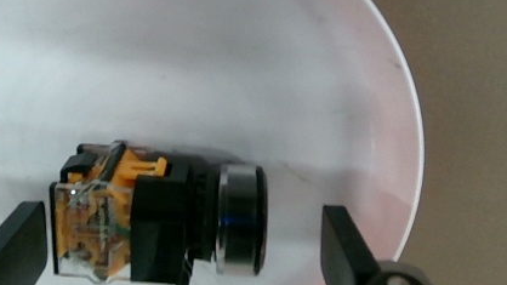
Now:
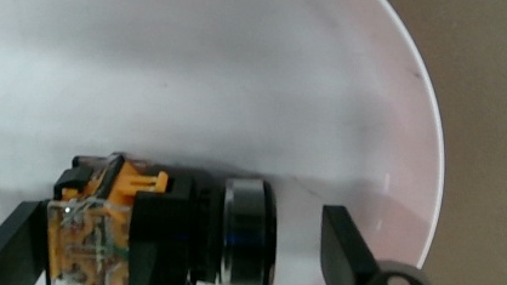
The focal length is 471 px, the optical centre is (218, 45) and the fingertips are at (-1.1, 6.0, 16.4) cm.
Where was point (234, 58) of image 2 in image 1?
[228, 52]
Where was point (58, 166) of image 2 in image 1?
[64, 153]
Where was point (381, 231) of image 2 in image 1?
[366, 213]
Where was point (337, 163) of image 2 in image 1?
[325, 150]
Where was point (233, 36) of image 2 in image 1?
[227, 32]
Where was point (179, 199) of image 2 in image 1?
[177, 182]
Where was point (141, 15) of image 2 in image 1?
[141, 12]
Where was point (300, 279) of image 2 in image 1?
[291, 261]
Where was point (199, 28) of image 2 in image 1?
[195, 24]
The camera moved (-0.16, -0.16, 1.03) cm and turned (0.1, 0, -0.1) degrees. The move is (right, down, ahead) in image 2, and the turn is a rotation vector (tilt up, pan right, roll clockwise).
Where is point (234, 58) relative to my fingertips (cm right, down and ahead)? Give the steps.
Match in image 1: (228, 52)
Lens distortion: small
Corrected for the turn = (228, 52) rotated by (-0.1, 0, 0.1) degrees = (228, 53)
Shift in x = 228 − 234 = -6 px, too small to triangulate
Estimated depth ≈ 14.9 cm
Right of the camera = (x − centre x) × depth / focal length = (234 − 218) × 14.9 / 471 = 0.5 cm
Down from the camera = (y − centre y) × depth / focal length = (58 − 45) × 14.9 / 471 = 0.4 cm
From the fingertips = (right, down, depth) − fingertips = (0.5, 0.4, 14.9) − (-1.1, 6.0, 16.4) = (1.6, -5.6, -1.5) cm
Would closing now pinch that exact spot? no
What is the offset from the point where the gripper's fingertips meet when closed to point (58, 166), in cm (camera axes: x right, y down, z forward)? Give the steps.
Match in image 1: (64, 153)
Lens distortion: small, but the shift is too small to rely on once the turn is undone
Estimated depth ≈ 15.8 cm
Right of the camera = (x − centre x) × depth / focal length = (58 − 218) × 15.8 / 471 = -5.4 cm
Down from the camera = (y − centre y) × depth / focal length = (166 − 45) × 15.8 / 471 = 4.1 cm
From the fingertips = (right, down, depth) − fingertips = (-5.4, 4.1, 15.8) − (-1.1, 6.0, 16.4) = (-4.3, -1.9, -0.6) cm
Would closing now pinch that exact spot? no
